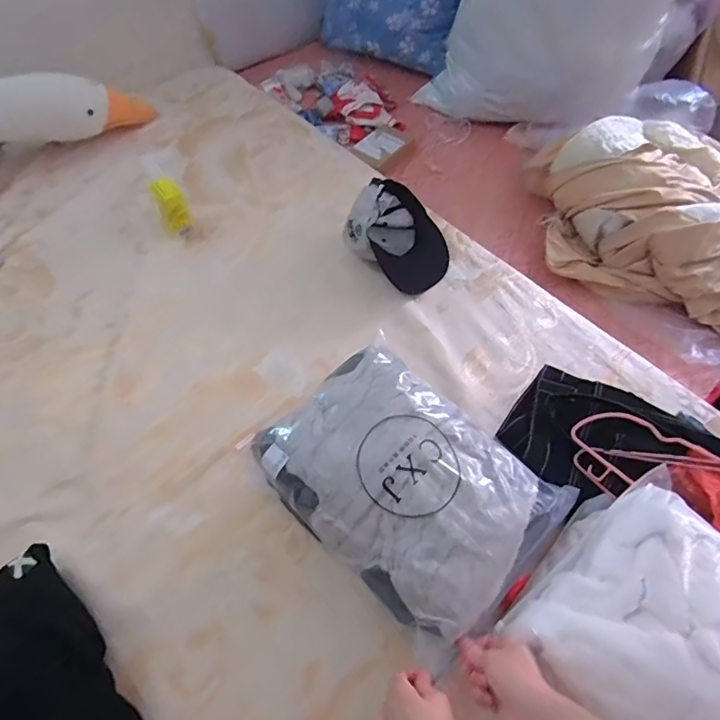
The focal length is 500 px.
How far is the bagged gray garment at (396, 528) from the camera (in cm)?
64.2
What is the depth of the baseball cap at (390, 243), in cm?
99.6
